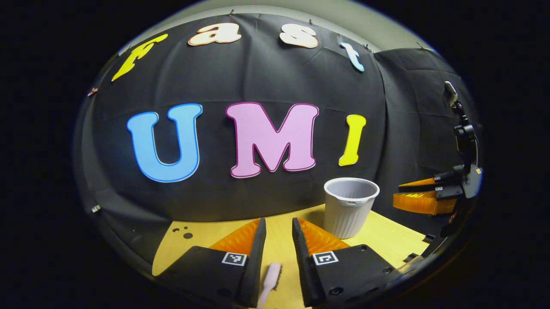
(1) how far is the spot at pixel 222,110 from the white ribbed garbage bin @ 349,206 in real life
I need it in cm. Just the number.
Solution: 53.8
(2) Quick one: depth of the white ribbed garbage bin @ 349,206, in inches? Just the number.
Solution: 14.4
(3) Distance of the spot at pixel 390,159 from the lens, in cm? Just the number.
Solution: 73.5
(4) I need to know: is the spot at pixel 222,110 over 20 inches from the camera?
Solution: no
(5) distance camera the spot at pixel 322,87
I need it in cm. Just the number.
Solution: 49.4
